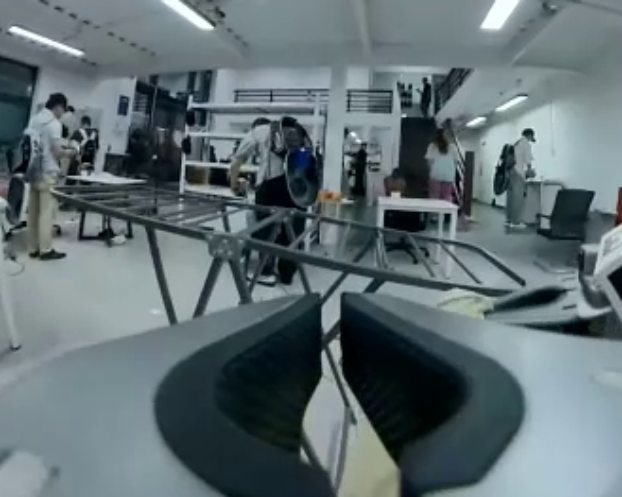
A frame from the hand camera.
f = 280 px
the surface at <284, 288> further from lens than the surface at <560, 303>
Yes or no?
yes
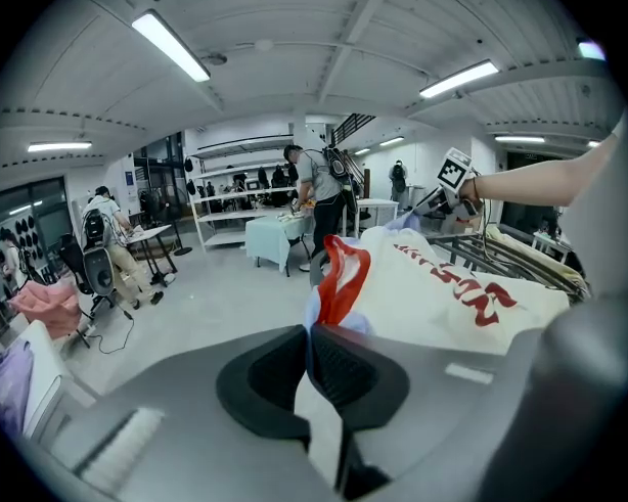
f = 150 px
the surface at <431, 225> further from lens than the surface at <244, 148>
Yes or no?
yes
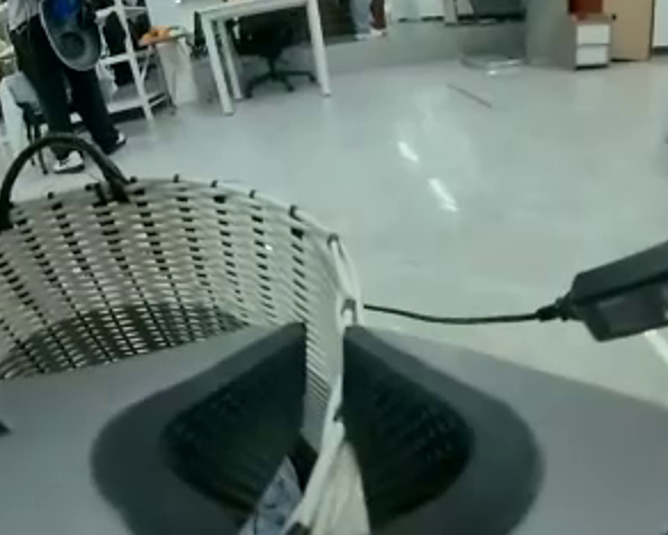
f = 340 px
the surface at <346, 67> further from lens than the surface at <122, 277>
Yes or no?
yes
